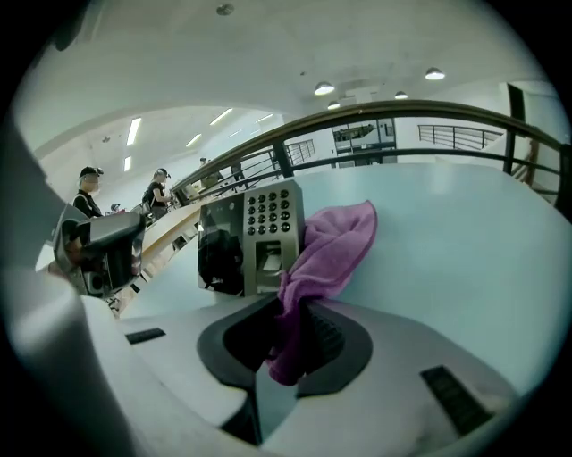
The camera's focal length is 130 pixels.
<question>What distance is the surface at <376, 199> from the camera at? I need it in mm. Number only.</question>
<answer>270</answer>
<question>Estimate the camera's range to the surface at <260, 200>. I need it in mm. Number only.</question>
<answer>147</answer>
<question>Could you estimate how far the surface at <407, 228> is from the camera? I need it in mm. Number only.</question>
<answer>172</answer>
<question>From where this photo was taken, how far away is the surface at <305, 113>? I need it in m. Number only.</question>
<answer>4.924</answer>
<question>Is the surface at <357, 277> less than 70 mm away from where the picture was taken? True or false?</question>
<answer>False.</answer>
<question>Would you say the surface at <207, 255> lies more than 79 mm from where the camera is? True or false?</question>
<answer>True.</answer>
